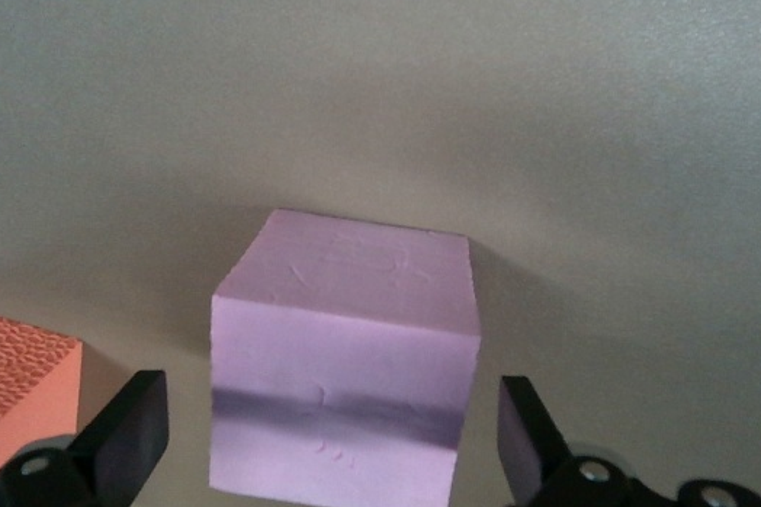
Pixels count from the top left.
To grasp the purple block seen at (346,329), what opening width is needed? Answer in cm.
Approximately 6.2 cm.

